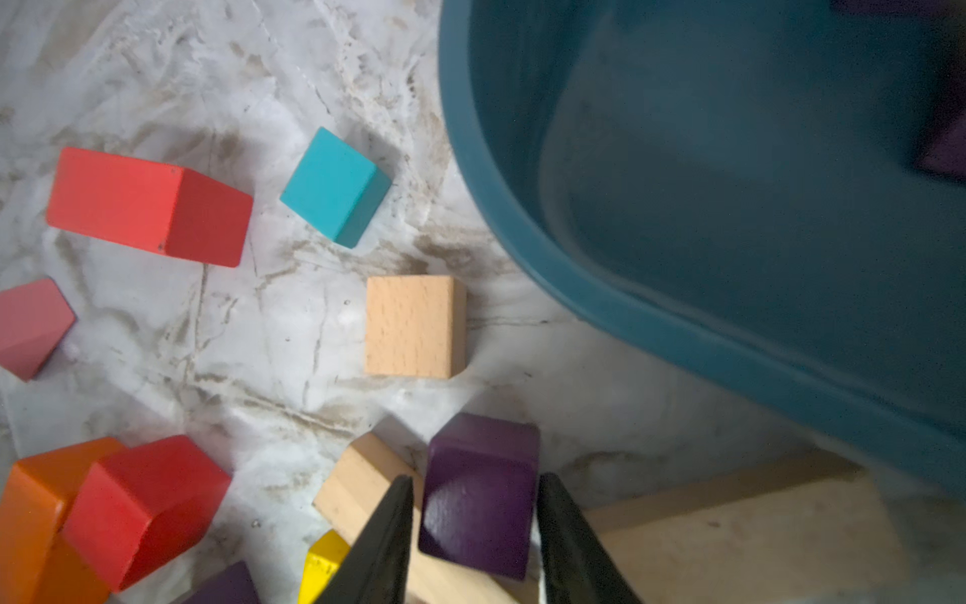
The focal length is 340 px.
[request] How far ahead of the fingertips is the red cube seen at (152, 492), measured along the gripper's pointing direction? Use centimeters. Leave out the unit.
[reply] 1.3
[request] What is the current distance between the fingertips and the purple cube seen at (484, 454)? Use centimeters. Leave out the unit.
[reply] 1.7
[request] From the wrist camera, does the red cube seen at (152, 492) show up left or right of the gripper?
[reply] left
